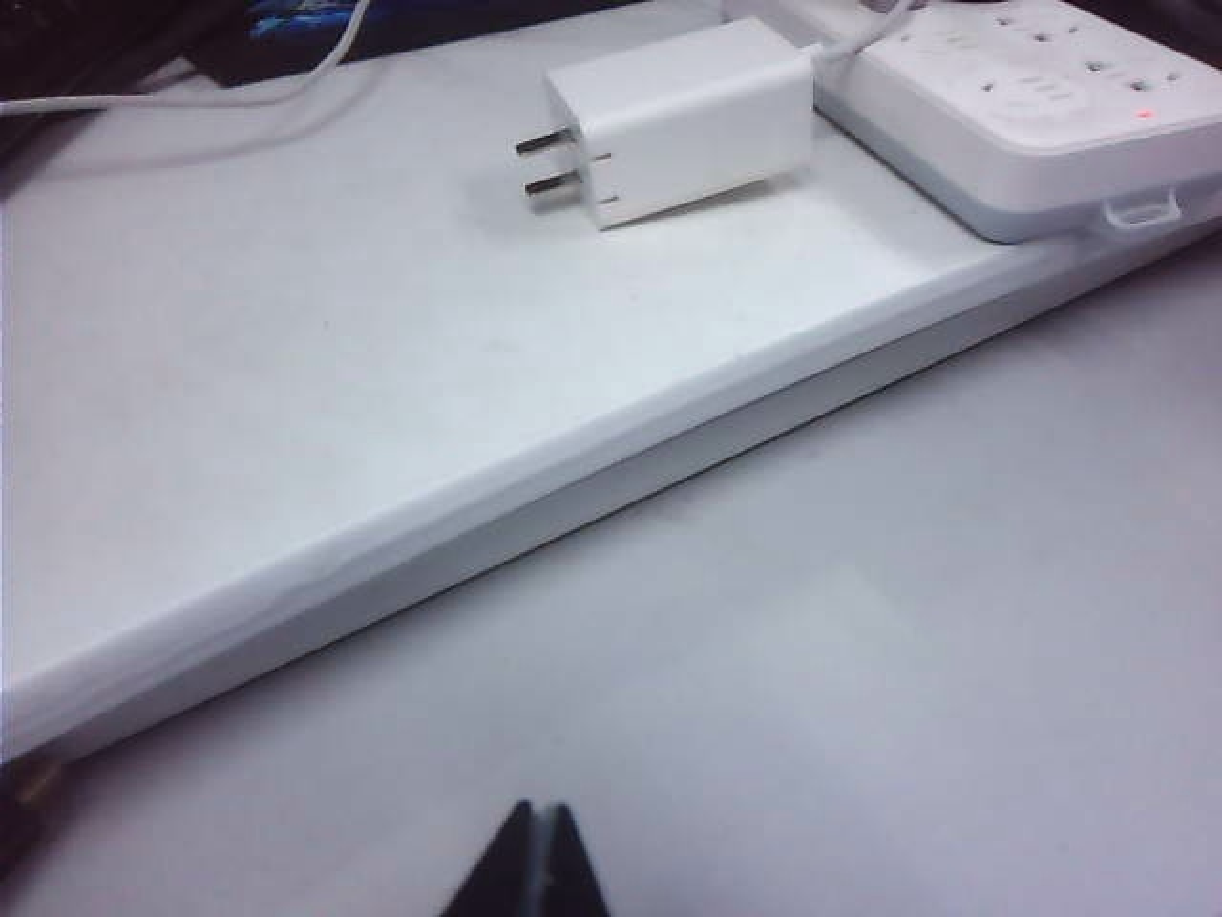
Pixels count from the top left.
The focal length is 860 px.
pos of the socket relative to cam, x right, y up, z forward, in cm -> (10.9, 9.3, 23.0)
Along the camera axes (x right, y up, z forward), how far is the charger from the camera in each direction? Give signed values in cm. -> (1.6, 9.2, 23.4)
